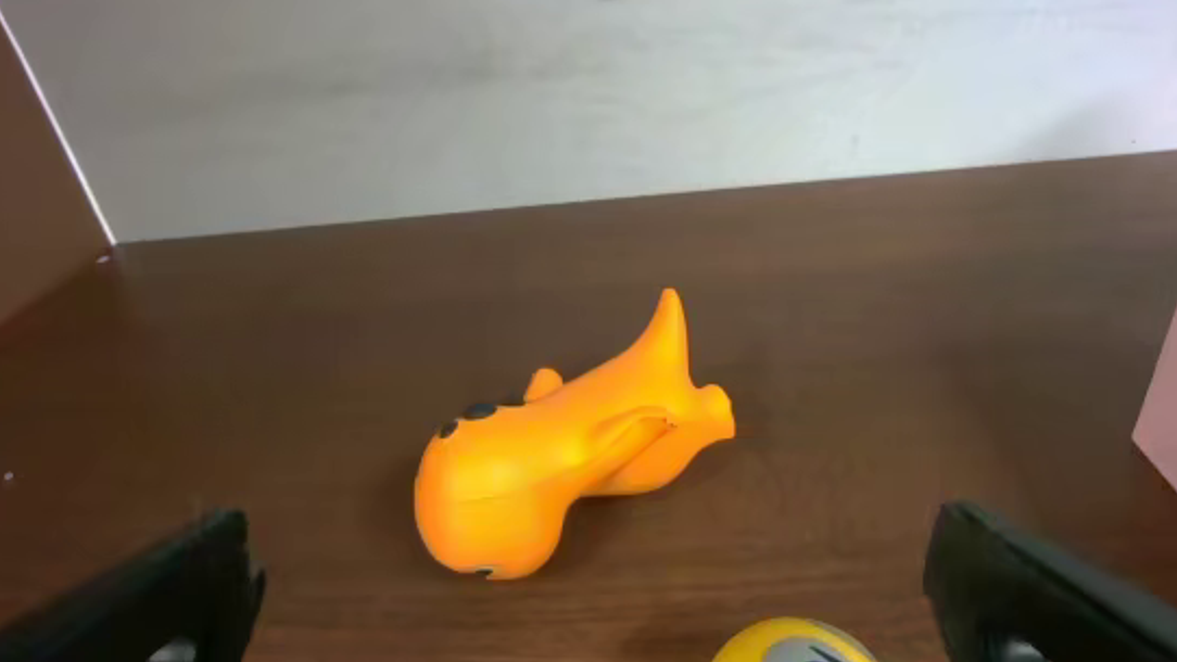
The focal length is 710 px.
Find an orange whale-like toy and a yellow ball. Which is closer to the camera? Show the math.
Orange whale-like toy: at (604, 433), depth ≈ 28.2 cm
Yellow ball: at (787, 650), depth ≈ 19.4 cm
Depths: 19.4 < 28.2
Closer to the camera: yellow ball
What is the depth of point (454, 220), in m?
0.634
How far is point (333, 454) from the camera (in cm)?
37.9
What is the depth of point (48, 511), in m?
0.369
